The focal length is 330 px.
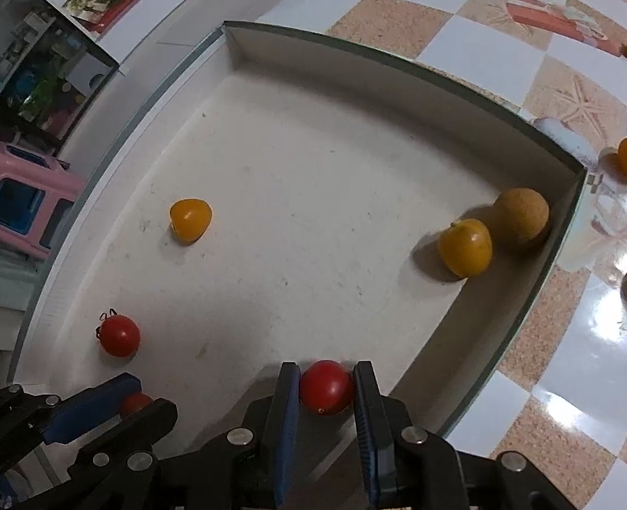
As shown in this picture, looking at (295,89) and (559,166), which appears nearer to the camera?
(559,166)

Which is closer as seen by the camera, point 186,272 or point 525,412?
point 525,412

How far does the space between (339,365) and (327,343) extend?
0.02 metres

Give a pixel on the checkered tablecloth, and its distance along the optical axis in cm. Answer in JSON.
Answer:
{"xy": [575, 380], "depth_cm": 10.2}

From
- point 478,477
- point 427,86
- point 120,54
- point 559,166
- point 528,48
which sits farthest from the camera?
point 120,54

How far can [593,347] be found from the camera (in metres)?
0.10

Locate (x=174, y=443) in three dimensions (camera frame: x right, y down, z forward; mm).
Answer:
(-71, 92, 135)

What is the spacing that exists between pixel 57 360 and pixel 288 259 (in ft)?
0.62

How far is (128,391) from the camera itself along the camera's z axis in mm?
136

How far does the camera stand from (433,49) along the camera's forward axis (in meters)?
0.16

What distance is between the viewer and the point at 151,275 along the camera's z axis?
16.5 centimetres

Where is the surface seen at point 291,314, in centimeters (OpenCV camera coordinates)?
(-1.0, 2.5, 13.9)

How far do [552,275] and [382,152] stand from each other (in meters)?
0.10

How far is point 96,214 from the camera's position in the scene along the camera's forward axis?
0.565 ft

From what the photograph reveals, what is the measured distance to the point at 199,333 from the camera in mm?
147

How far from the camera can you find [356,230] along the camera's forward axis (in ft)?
0.46

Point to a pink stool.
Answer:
(16, 197)

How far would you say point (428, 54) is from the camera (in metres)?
0.16

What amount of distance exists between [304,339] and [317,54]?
0.469ft
